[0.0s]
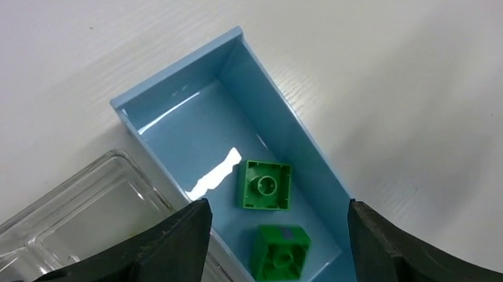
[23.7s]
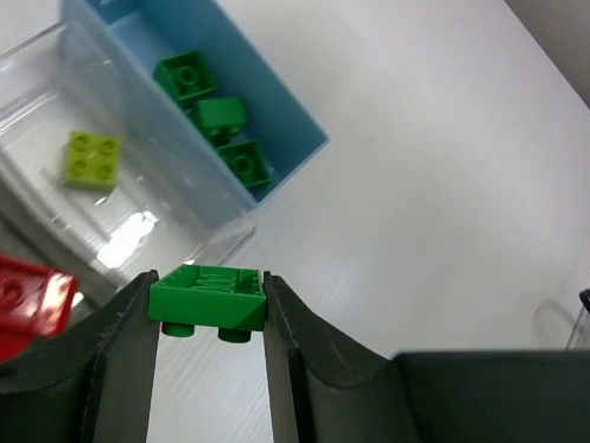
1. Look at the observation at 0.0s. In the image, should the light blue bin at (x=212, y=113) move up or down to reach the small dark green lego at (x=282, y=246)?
Down
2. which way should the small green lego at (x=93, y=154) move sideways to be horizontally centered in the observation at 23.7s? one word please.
Right
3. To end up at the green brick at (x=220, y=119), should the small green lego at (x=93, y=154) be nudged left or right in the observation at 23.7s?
Right
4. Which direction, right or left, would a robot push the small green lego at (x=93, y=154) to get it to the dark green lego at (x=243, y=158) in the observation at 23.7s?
Right
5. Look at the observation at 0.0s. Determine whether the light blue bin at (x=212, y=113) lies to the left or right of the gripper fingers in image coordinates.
Left
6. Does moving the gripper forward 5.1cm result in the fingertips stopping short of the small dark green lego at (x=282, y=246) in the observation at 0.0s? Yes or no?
No
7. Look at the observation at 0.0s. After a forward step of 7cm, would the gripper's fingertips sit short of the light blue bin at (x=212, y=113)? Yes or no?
Yes
